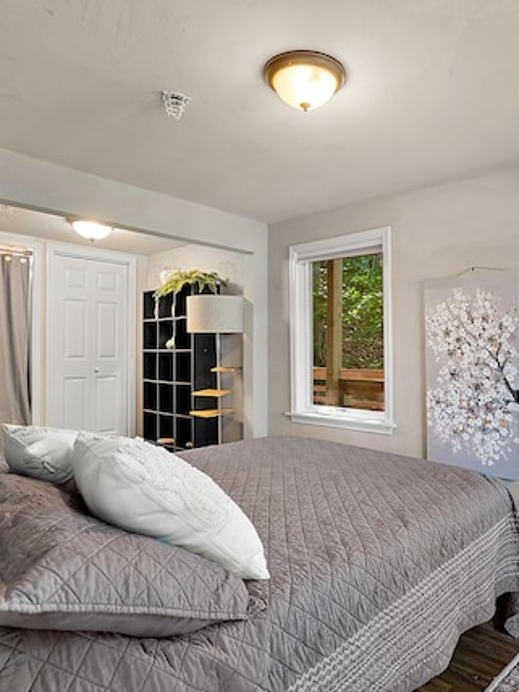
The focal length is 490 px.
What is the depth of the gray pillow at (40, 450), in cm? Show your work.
Endpoints: (2, 434), (78, 434)
Physical size ≈ 23.3 cm
Size in the image = 78 - 2 = 76 px
Depth = focal length · physical size / size in the image = 490 · 23.3 / 76 = 150.2 cm
